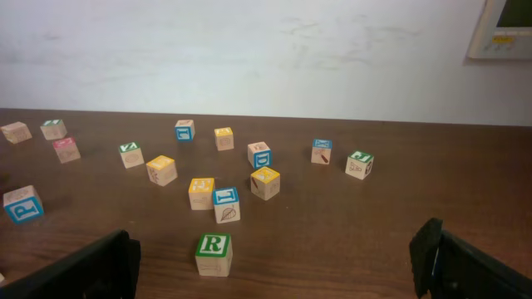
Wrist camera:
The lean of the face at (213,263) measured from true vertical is 1°.
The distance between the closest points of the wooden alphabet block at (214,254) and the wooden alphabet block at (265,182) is 0.097 m.
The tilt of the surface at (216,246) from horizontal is 1°.
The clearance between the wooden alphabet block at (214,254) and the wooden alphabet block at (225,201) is 0.046 m.
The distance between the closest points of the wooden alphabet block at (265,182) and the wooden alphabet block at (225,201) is 0.036 m.
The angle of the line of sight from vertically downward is 60°.
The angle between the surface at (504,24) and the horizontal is 88°.
